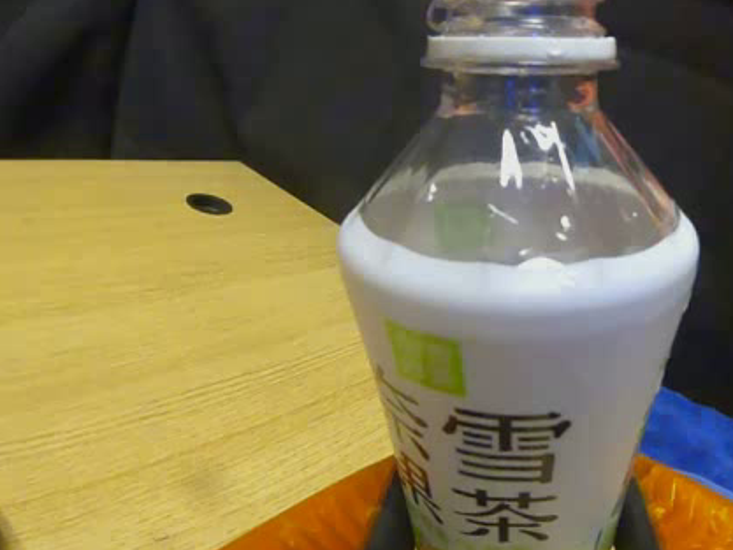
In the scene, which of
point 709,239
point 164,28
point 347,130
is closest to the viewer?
point 709,239

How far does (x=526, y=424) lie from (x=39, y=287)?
1.406 ft

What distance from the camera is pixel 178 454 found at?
292 millimetres

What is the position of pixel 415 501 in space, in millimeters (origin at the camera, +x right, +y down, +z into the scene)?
(8, 53, 109)

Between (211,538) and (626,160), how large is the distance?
0.867ft

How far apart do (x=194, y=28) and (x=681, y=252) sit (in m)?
0.81

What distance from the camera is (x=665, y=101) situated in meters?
0.35

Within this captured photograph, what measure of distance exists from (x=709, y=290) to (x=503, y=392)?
381 mm

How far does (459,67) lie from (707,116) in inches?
14.02

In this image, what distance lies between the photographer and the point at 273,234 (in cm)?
58.8

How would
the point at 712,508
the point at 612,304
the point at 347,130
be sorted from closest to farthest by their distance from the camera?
1. the point at 612,304
2. the point at 712,508
3. the point at 347,130

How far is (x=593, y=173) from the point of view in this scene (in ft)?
0.25

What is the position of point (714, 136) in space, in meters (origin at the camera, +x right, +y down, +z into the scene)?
(0.244, -0.111, 0.335)

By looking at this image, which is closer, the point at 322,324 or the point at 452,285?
the point at 452,285

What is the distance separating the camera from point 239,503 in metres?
0.27

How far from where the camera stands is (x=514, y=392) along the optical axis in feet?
0.24

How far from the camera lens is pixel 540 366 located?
0.07m

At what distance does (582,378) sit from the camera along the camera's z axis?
0.07 meters

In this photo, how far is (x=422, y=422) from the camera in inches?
3.36

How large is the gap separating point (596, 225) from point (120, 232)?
51.8 centimetres

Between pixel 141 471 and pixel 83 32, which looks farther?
pixel 83 32

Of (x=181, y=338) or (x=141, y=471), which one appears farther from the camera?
(x=181, y=338)

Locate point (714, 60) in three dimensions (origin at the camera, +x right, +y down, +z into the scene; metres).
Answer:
(0.241, -0.173, 0.318)
